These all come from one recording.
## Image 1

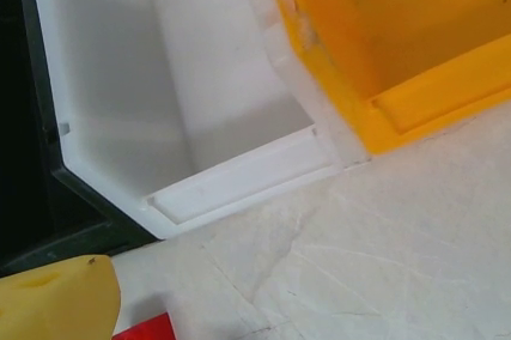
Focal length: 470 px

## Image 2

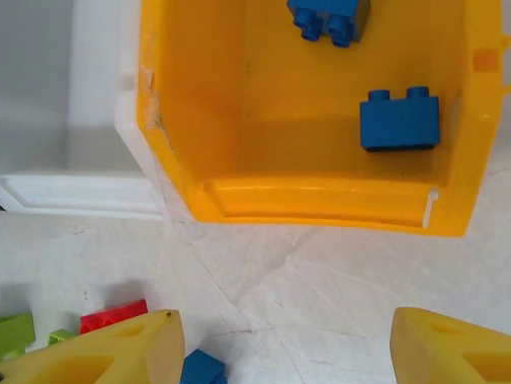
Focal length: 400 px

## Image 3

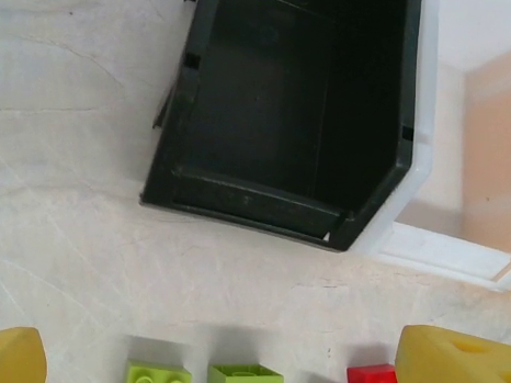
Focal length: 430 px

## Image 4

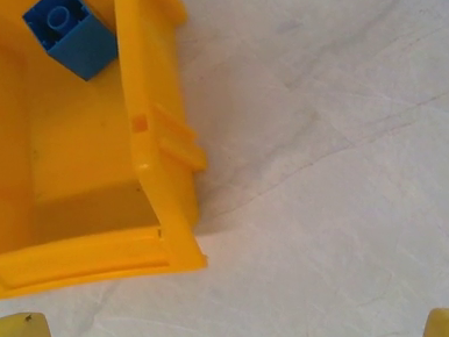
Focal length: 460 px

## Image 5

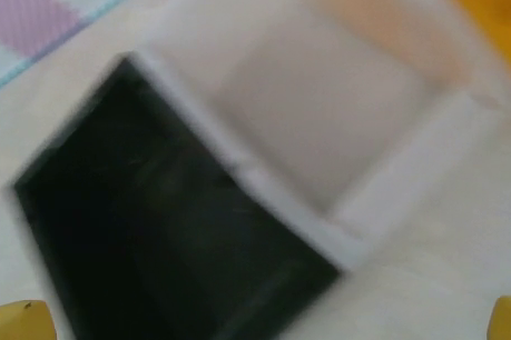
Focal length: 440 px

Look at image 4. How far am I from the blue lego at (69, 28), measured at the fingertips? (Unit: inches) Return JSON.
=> {"value_in": 8.0}
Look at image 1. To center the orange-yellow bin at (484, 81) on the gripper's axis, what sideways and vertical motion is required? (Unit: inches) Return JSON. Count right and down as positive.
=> {"right_in": 2.3, "down_in": -0.1}
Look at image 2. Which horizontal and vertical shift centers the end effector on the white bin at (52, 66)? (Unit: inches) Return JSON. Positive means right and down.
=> {"right_in": -5.5, "down_in": -1.1}
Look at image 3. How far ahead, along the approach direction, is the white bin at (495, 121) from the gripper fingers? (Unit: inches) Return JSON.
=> {"value_in": 8.9}
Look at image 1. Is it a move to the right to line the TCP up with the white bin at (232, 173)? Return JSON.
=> {"value": false}
